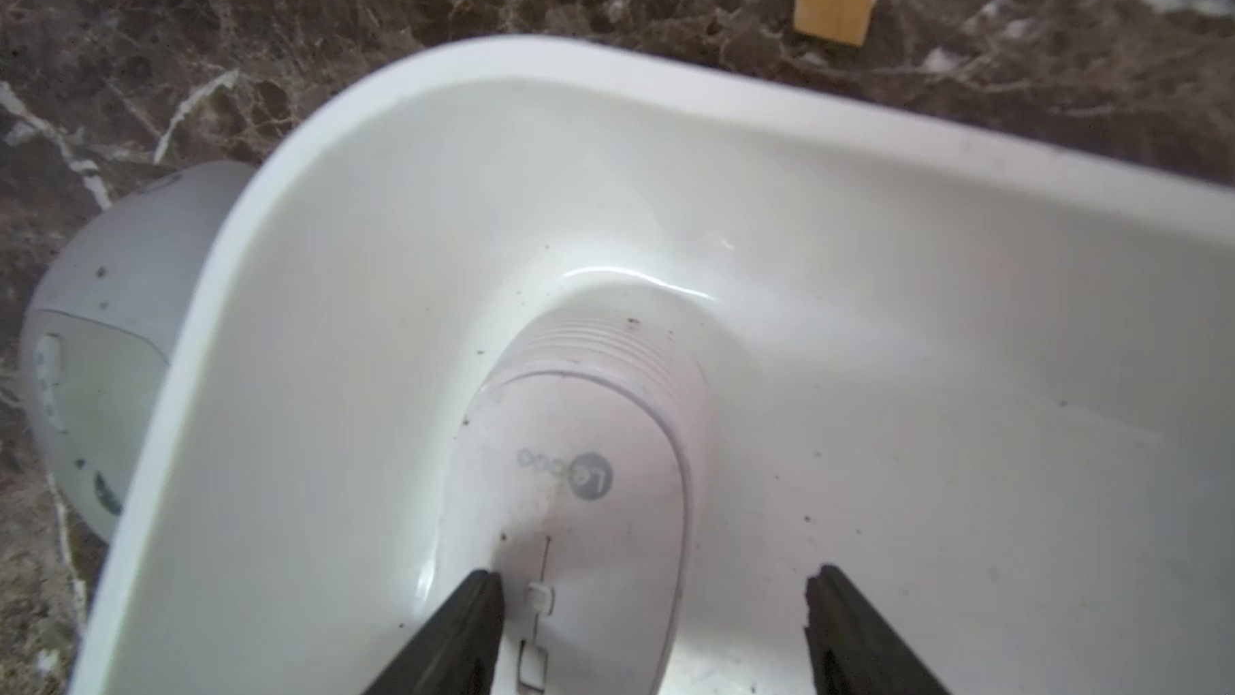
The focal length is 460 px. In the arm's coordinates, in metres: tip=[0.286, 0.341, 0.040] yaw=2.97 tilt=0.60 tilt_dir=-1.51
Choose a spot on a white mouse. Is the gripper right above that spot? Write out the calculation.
White mouse: pixel (581, 490)
Spot straight below the gripper: (651, 596)
Error right in the image ≈ -0.014 m
Error up in the image ≈ 0.021 m
Image right, in the arm's axes = (cos(yaw), sin(yaw)) = (cos(2.97), sin(2.97)) = (-0.985, 0.171)
Image up, in the arm's axes = (-sin(yaw), cos(yaw)) = (-0.171, -0.985)
Move = error right × image right + error up × image up = -0.014 × (-0.985, 0.171) + 0.021 × (-0.171, -0.985) = (0.010, -0.023) m
New position = tip + move = (0.286, 0.341) + (0.010, -0.023) = (0.296, 0.318) m
Distance to move = √(0.010² + (-0.023)²) = 0.025 m
Lined up (within 0.02 m)? 0.025 ≥ 0.02, so no
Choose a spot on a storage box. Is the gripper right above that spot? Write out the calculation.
Storage box: pixel (339, 221)
Spot straight below the gripper: (651, 596)
Error right in the image ≈ -0.050 m
Error up in the image ≈ 0.066 m
Image right, in the arm's axes = (cos(yaw), sin(yaw)) = (cos(2.97), sin(2.97)) = (-0.985, 0.171)
Image up, in the arm's axes = (-sin(yaw), cos(yaw)) = (-0.171, -0.985)
Move = error right × image right + error up × image up = -0.050 × (-0.985, 0.171) + 0.066 × (-0.171, -0.985) = (0.038, -0.074) m
New position = tip + move = (0.286, 0.341) + (0.038, -0.074) = (0.324, 0.267) m
Distance to move = √(0.038² + (-0.074)²) = 0.083 m
Lined up (within 0.02 m)? 0.083 ≥ 0.02, so no
